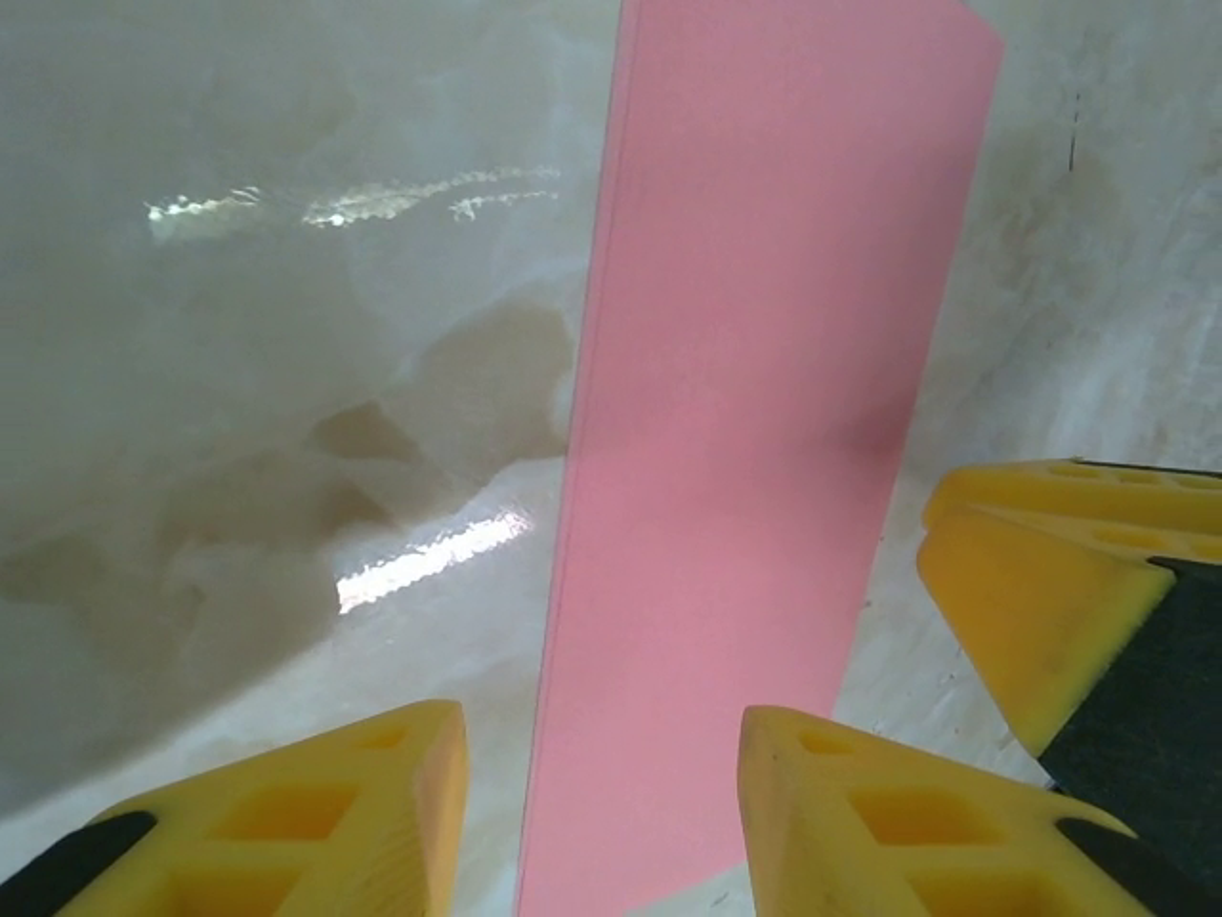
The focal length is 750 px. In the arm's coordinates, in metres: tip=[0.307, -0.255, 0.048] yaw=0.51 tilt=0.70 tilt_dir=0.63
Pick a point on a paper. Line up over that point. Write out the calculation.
Paper: at (795, 138)
Spot straight below the gripper: (467, 624)
Gap right in the image ≈ 0.068 m
Gap up in the image ≈ 0.071 m
Image right, in the arm's axes = (cos(yaw), sin(yaw)) = (cos(0.51), sin(0.51)) = (0.873, 0.488)
Image up, in the arm's axes = (-sin(yaw), cos(yaw)) = (-0.488, 0.873)
Move = gap right × image right + gap up × image up = 0.068 × (0.873, 0.488) + 0.071 × (-0.488, 0.873) = (0.025, 0.095) m
Target = tip + move = (0.307, -0.255) + (0.025, 0.095) = (0.332, -0.160) m
Distance to move = √(0.025² + 0.095²) = 0.098 m
Lined up before moving (within 0.02 m)? 0.098 ≥ 0.02, so no
